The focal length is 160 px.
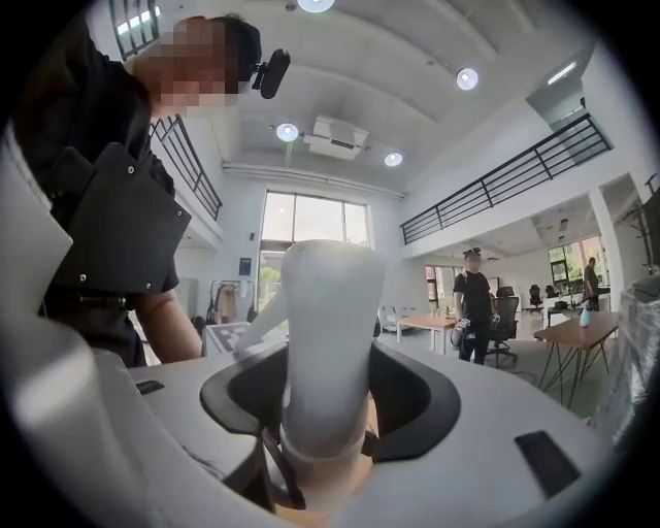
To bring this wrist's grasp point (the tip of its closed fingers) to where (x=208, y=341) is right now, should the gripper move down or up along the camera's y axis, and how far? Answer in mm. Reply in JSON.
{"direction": "down", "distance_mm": 47}

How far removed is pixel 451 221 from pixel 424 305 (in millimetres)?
3912

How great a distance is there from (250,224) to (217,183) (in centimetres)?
184.9

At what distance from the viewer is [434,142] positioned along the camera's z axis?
446.2 cm

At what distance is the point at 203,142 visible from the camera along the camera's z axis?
2851 mm

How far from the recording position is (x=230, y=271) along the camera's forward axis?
4.41m

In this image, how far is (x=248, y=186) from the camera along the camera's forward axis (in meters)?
5.11

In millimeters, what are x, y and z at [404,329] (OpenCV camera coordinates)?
(2859, 2559, 5276)

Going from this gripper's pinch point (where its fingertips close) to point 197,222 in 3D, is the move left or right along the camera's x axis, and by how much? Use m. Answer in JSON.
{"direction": "left", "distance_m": 3.080}

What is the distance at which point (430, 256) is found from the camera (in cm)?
685.0

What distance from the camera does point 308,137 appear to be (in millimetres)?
4233

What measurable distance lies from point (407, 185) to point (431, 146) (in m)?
1.99

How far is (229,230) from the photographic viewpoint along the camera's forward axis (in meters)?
4.62

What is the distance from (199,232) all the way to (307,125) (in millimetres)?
4778

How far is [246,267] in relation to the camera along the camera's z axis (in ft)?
15.17

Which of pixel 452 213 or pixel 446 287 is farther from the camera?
pixel 446 287

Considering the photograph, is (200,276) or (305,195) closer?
(200,276)

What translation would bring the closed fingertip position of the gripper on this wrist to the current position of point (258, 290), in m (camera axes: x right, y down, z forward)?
(-2.328, 0.881, 4.710)

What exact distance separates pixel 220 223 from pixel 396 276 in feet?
22.83

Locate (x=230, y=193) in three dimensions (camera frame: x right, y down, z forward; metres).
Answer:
(-3.585, -2.496, 4.822)

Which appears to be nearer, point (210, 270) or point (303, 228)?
point (210, 270)

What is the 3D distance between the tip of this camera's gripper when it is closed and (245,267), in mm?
5228

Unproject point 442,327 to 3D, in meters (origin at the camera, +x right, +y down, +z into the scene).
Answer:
(1.805, 1.041, 2.038)

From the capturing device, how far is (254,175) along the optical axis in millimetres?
5088

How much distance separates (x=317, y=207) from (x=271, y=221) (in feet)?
6.25
